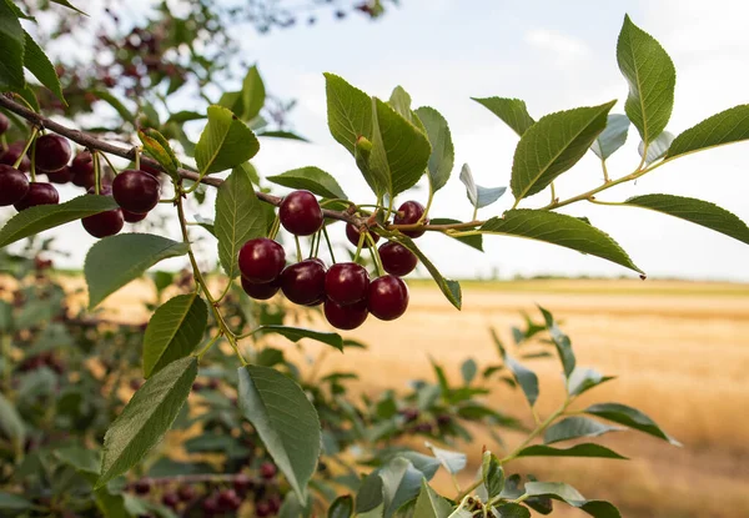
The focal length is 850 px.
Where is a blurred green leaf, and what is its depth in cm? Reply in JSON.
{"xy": [282, 422], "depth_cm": 35.7}
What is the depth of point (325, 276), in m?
0.410
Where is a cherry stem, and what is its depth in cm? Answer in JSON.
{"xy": [33, 161], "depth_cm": 44.8}
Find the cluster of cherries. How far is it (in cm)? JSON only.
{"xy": [341, 276], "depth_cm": 39.9}
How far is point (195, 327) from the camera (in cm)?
41.6
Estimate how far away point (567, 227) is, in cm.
35.7
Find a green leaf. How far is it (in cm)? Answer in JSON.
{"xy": [559, 234], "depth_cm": 36.2}
